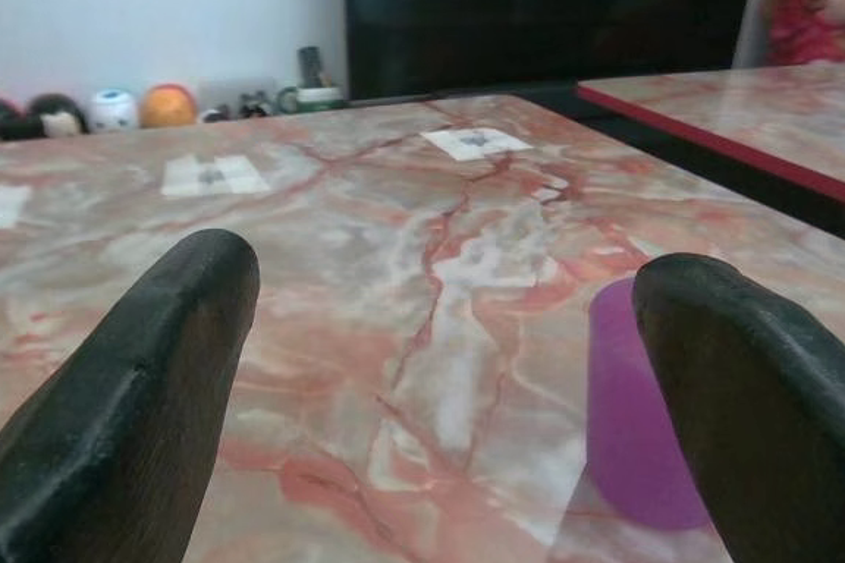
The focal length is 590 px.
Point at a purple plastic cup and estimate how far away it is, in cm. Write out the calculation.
Position in the image: (638, 493)
Endpoints: (590, 310), (659, 528)
Apparent size = sqrt((659 - 590)**2 + (528 - 310)**2) = 229 px
Real size ~ 9.5 cm
Depth = focal length * real size / apparent size = 590 * 9.5 / 229 = 24.5 cm
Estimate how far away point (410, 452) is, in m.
0.276
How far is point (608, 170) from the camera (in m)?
0.610
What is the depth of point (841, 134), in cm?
68.6
